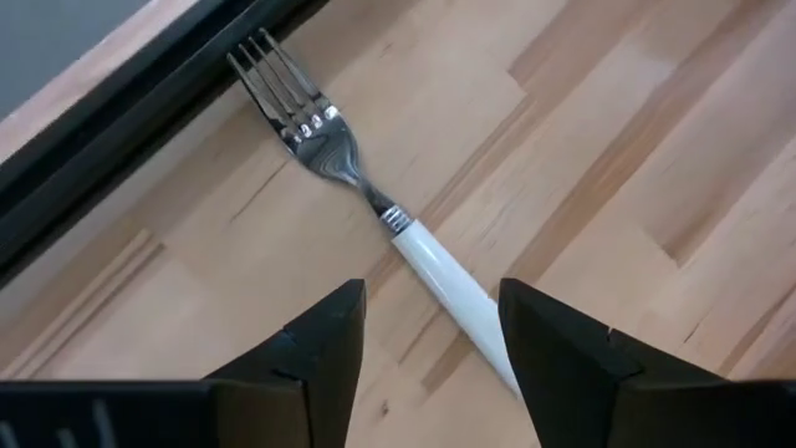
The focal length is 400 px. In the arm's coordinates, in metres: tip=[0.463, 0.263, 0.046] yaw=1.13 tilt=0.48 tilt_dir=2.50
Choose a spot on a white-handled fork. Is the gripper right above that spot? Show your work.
White-handled fork: pixel (429, 268)
Where the gripper would land: (416, 292)
Gap right in the image ≈ 0.005 m
Gap up in the image ≈ 0.009 m
Image right, in the arm's axes = (cos(yaw), sin(yaw)) = (cos(1.13), sin(1.13)) = (0.427, 0.904)
Image up, in the arm's axes = (-sin(yaw), cos(yaw)) = (-0.904, 0.427)
Move = gap right × image right + gap up × image up = 0.005 × (0.427, 0.904) + 0.009 × (-0.904, 0.427) = (-0.006, 0.008) m
Target = tip + move = (0.463, 0.263) + (-0.006, 0.008) = (0.457, 0.271) m
Distance to move = √((-0.006)² + 0.008²) = 0.010 m
Lined up (within 0.02 m)? 0.010 < 0.02, so yes
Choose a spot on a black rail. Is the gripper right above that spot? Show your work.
Black rail: pixel (137, 118)
Where the gripper would land: (416, 292)
Gap right in the image ≈ -0.094 m
Gap up in the image ≈ 0.057 m
Image right, in the arm's axes = (cos(yaw), sin(yaw)) = (cos(1.13), sin(1.13)) = (0.427, 0.904)
Image up, in the arm's axes = (-sin(yaw), cos(yaw)) = (-0.904, 0.427)
Move = gap right × image right + gap up × image up = -0.094 × (0.427, 0.904) + 0.057 × (-0.904, 0.427) = (-0.092, -0.061) m
Target = tip + move = (0.463, 0.263) + (-0.092, -0.061) = (0.371, 0.202) m
Distance to move = √((-0.092)² + (-0.061)²) = 0.110 m
Lined up (within 0.02 m)? 0.110 ≥ 0.02, so no
